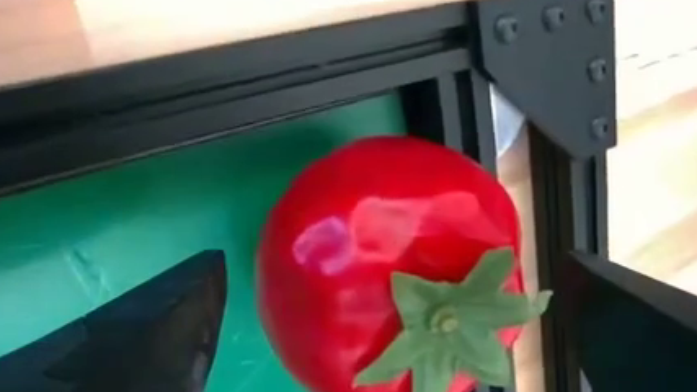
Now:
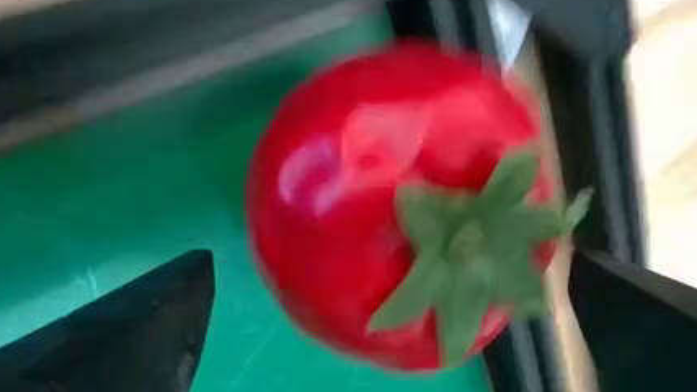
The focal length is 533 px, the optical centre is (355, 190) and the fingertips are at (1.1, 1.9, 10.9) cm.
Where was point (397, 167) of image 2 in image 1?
[394, 250]
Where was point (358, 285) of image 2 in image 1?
[349, 346]
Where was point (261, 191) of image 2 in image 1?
[277, 248]
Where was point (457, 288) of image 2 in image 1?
[433, 357]
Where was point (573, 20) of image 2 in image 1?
[561, 125]
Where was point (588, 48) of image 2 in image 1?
[573, 147]
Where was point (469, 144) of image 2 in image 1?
[456, 238]
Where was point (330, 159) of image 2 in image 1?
[337, 238]
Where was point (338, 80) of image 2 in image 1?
[351, 164]
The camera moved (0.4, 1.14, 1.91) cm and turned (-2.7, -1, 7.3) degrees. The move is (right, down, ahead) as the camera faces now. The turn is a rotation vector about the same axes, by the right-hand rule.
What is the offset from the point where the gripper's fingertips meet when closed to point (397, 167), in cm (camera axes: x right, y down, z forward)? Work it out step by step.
Match in image 1: (394, 250)
Lens distortion: small
Corrected for the turn = (394, 250) rotated by (2.7, 1, -7.3) degrees = (409, 219)
Shift in y = 219 - 167 = 52 px
Pixels from centre = 219 - 190 = 29 px
Depth = (focal length * move down - pixels from centre * move ahead) / shift = (533 * 1.14 - 29 * 1.91) / 52 = (607.62 - 55.39) / 52 = 552.23 / 52 = 10.6 cm
Right of the camera = (x - centre x) * depth / focal length = (397 - 355) * 10.6 / 533 = 0.8 cm
Down from the camera = (y - centre y) * depth / focal length = (167 - 190) * 10.6 / 533 = -0.5 cm
Offset = (right, down, depth) - fingertips = (0.8, -0.5, 10.6) - (1.1, 1.9, 10.9) = (-0.3, -2.4, -0.3) cm
Between the fingers? no
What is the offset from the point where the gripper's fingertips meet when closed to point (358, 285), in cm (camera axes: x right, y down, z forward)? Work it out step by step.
Match in image 1: (349, 346)
Lens distortion: small, but the point shifts too little to triangulate reliably
Depth ≈ 10.5 cm
Right of the camera = (x - centre x) * depth / focal length = (358 - 355) * 10.5 / 533 = 0.1 cm
Down from the camera = (y - centre y) * depth / focal length = (285 - 190) * 10.5 / 533 = 1.9 cm
Offset = (right, down, depth) - fingertips = (0.1, 1.9, 10.5) - (1.1, 1.9, 10.9) = (-1.0, 0.0, -0.4) cm
Between the fingers? yes
